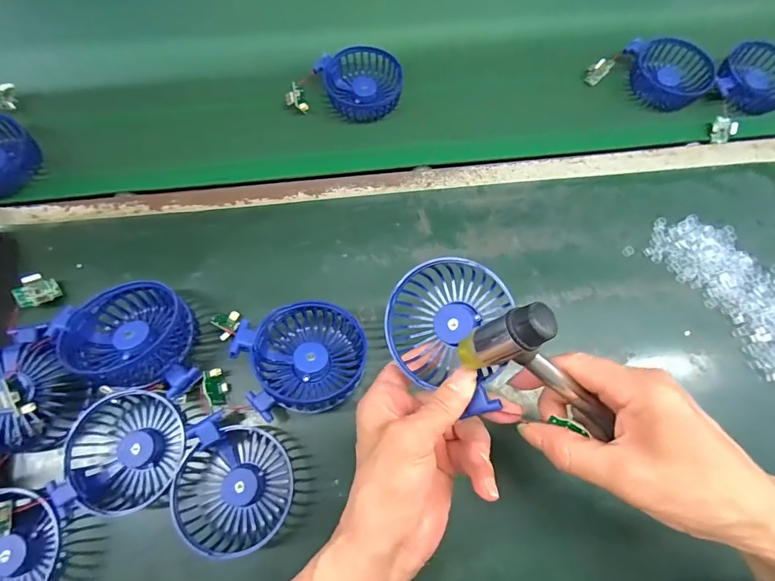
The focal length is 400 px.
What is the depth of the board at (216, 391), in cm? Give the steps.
Endpoints: (208, 370), (223, 406)
True size ~ 3.3 cm
Size in pixels = sqrt((223 - 208)**2 + (406 - 370)**2) = 39 px
Distance from the camera = focal length * true size / size in pixels = 400 * 3.3 / 39 = 33.8 cm
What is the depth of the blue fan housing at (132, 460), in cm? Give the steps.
Endpoints: (124, 390), (124, 515)
True size ~ 10.1 cm
Size in pixels = 515 - 390 = 125 px
Distance from the camera = focal length * true size / size in pixels = 400 * 10.1 / 125 = 32.3 cm
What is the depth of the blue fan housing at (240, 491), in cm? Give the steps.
Endpoints: (233, 424), (232, 558)
True size ~ 10.7 cm
Size in pixels = sqrt((233 - 232)**2 + (558 - 424)**2) = 134 px
Distance from the camera = focal length * true size / size in pixels = 400 * 10.7 / 134 = 31.9 cm
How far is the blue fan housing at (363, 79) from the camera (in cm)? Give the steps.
Endpoints: (313, 71), (402, 72)
True size ~ 10.3 cm
Size in pixels = sqrt((402 - 313)**2 + (72 - 71)**2) = 89 px
Distance from the camera = focal length * true size / size in pixels = 400 * 10.3 / 89 = 46.3 cm
